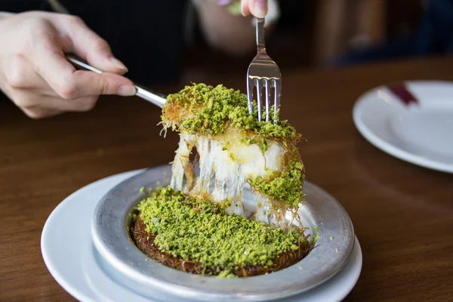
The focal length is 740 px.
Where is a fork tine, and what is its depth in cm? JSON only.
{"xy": [276, 99], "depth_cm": 54.1}
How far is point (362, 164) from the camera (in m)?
0.68
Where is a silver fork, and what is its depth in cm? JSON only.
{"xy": [263, 77], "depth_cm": 55.3}
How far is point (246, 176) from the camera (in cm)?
52.3
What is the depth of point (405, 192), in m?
0.63
